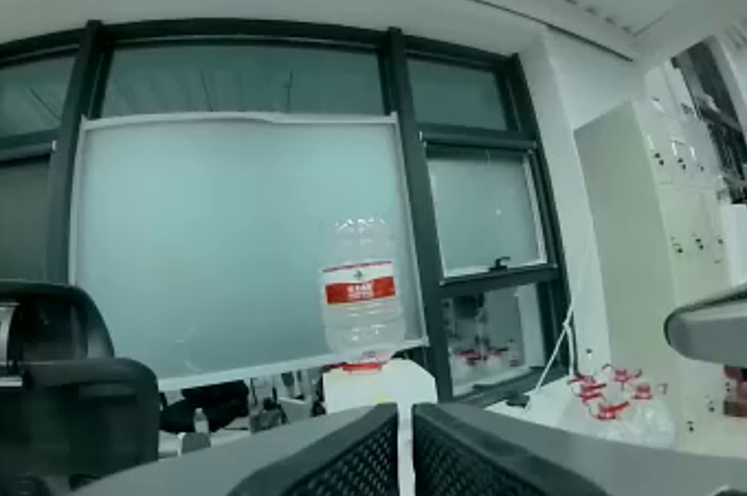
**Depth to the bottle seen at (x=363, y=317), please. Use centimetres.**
86.7 cm

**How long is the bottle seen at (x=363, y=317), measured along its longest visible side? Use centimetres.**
39.3 cm

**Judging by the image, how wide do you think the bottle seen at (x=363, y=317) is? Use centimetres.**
19.8 cm

